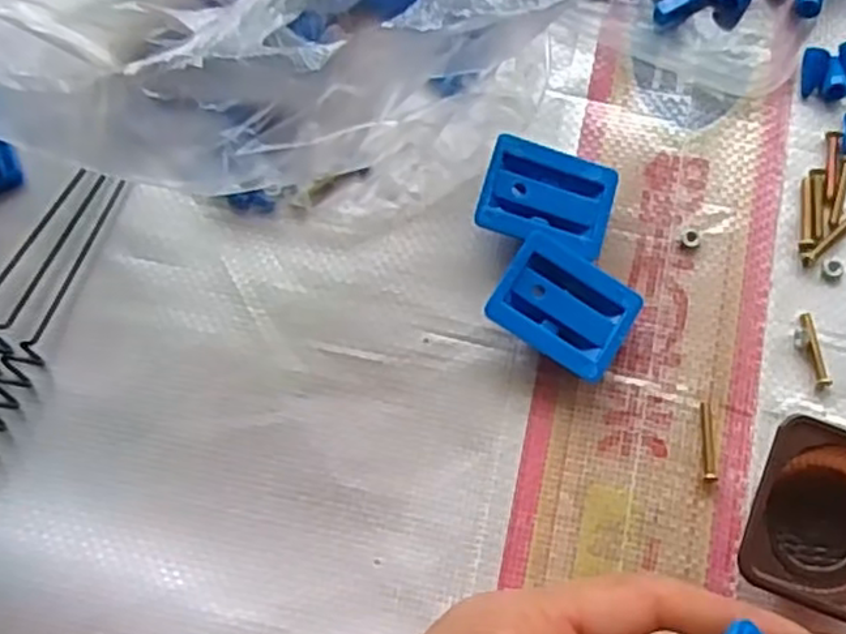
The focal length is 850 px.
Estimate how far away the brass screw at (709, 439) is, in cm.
28.0
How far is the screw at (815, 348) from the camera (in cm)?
28.9
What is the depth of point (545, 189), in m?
0.287
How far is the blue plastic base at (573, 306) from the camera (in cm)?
28.5
